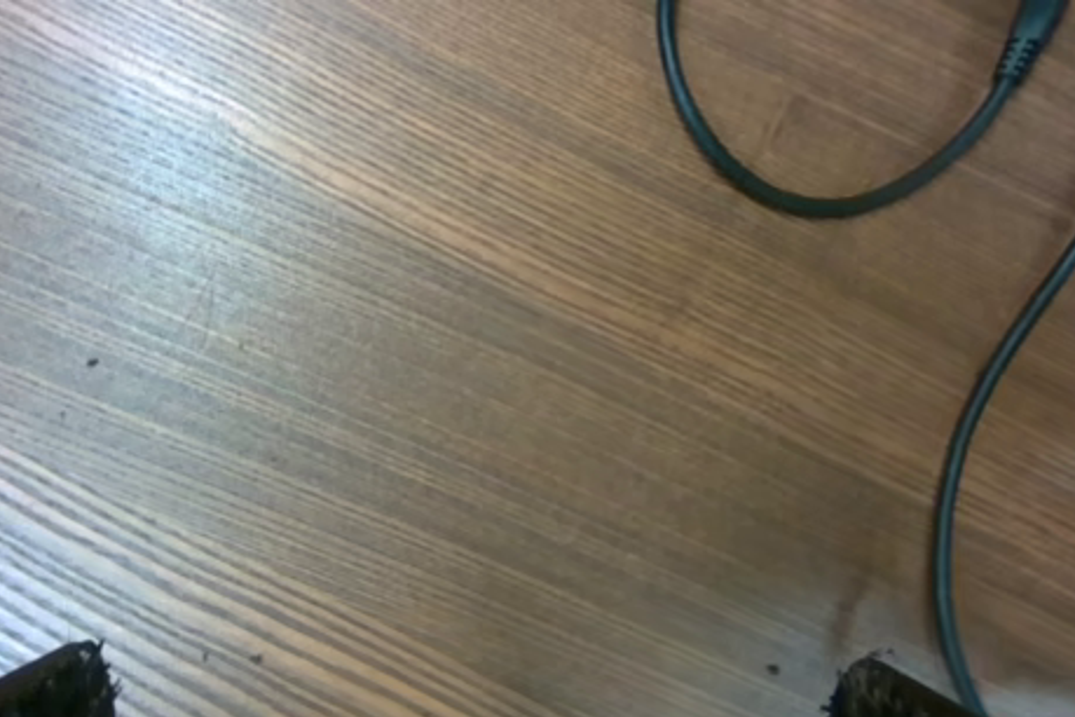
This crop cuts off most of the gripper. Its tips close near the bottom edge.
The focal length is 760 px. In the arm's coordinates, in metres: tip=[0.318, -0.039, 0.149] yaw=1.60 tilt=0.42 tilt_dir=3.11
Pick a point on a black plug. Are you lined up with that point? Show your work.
Black plug: at (1031, 38)
Going straight down, the gripper lands at: (466, 506)
Gap right in the image ≈ 0.186 m
Gap up in the image ≈ 0.158 m
Image right, in the arm's axes = (cos(yaw), sin(yaw)) = (cos(1.60), sin(1.60)) = (-0.029, 1.000)
Image up, in the arm's axes = (-sin(yaw), cos(yaw)) = (-1.000, -0.029)
Move = gap right × image right + gap up × image up = 0.186 × (-0.029, 1.000) + 0.158 × (-1.000, -0.029) = (-0.163, 0.181) m
New position = tip + move = (0.318, -0.039) + (-0.163, 0.181) = (0.155, 0.142) m
Length of the move = √((-0.163)² + 0.181²) = 0.244 m
Lined up (within 0.02 m)? 0.244 ≥ 0.02, so no
